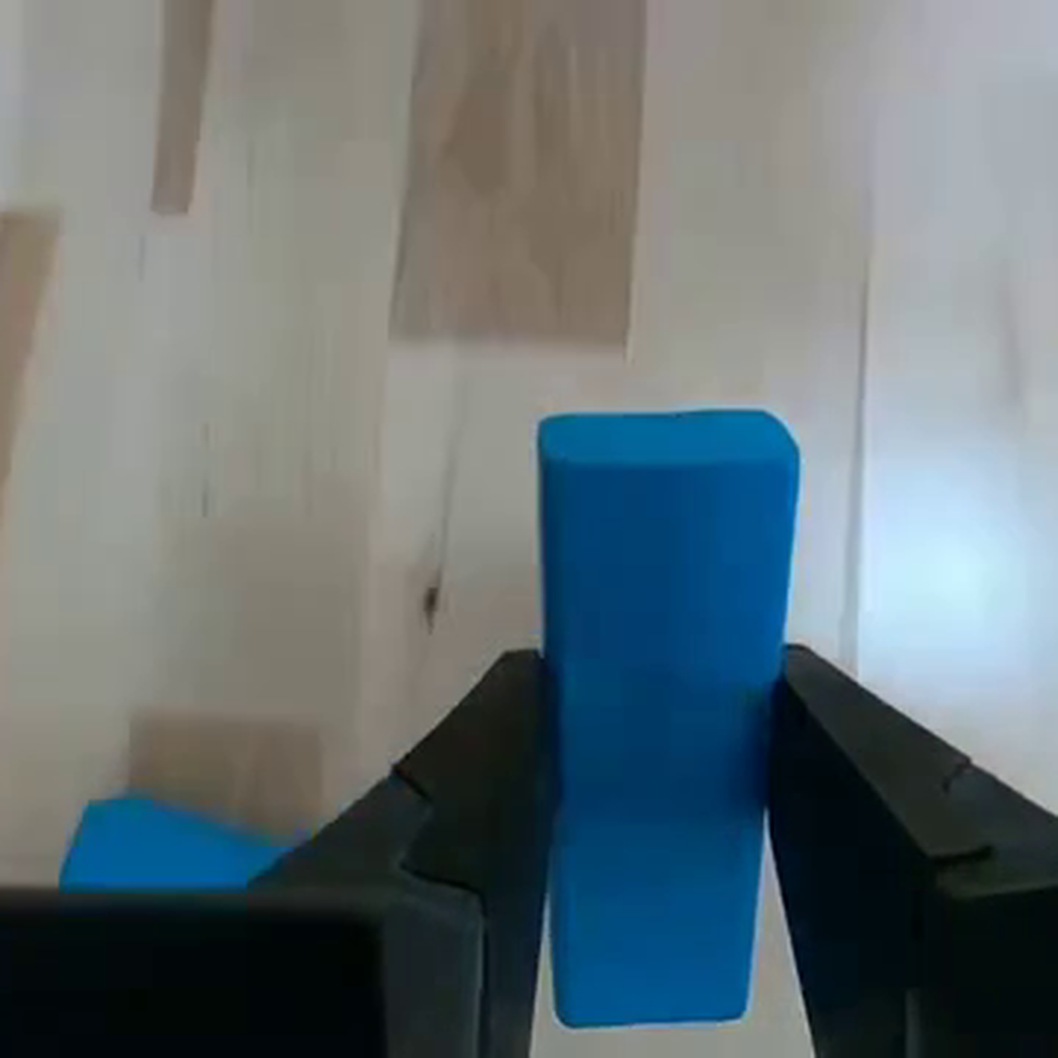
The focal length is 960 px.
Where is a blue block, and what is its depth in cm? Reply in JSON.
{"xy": [668, 486], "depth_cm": 8.6}
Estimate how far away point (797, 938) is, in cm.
8.5
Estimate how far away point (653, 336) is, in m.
0.180
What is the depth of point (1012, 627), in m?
0.166
